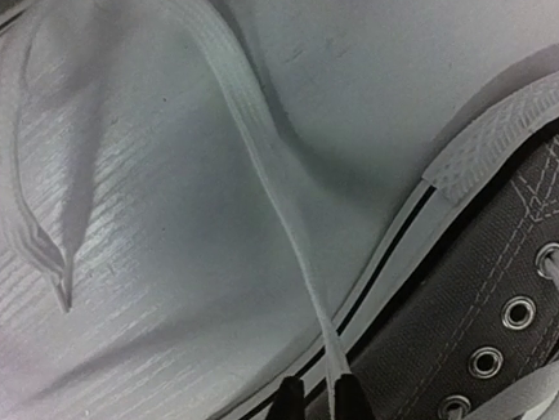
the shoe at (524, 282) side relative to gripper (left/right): right
